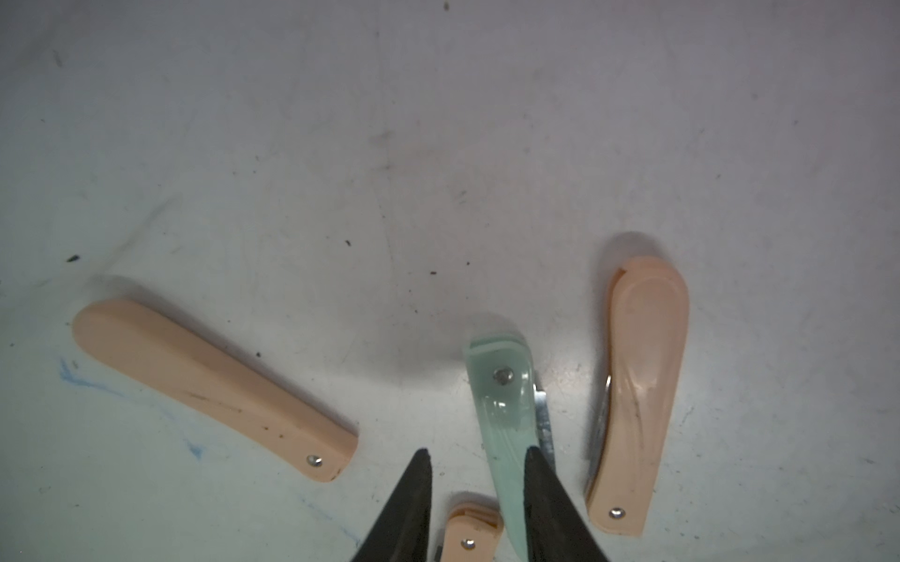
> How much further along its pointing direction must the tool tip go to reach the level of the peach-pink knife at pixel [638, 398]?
Close to 1.2 cm.
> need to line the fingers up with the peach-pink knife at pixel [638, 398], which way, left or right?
Pretty sure it's right.
